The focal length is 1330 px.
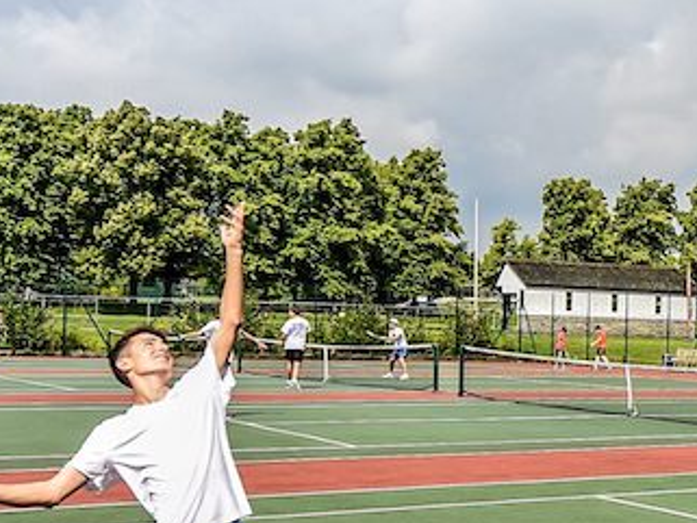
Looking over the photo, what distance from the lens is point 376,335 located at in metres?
46.7

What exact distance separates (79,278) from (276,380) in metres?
42.7

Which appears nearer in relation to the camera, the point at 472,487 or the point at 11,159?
the point at 472,487

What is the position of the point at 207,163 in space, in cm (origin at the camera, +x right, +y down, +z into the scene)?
(-760, -533, 7387)

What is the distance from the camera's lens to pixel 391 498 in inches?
572

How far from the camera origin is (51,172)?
7690cm

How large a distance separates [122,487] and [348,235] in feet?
188

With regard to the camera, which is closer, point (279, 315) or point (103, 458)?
point (103, 458)

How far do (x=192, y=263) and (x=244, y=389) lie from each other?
42.7 metres

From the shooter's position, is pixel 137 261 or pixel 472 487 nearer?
pixel 472 487

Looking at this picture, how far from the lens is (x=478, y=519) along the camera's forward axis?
13.1 meters

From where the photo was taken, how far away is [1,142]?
76.4 metres

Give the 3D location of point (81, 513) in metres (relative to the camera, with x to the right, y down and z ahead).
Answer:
(-2.52, 2.40, 13.13)

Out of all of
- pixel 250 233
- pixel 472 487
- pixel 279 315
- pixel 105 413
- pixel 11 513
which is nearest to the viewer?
pixel 11 513

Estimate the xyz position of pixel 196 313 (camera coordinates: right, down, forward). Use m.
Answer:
(-5.12, 1.77, 46.37)

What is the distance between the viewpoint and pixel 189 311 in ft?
155

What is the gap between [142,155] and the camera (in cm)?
7249

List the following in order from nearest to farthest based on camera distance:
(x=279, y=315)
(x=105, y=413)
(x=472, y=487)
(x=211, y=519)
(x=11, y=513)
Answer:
1. (x=211, y=519)
2. (x=11, y=513)
3. (x=472, y=487)
4. (x=105, y=413)
5. (x=279, y=315)

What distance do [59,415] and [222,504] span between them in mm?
19581

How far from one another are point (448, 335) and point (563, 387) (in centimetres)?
1453

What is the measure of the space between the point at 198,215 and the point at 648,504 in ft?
194

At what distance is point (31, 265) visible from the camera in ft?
247

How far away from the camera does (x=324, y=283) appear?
71953 millimetres
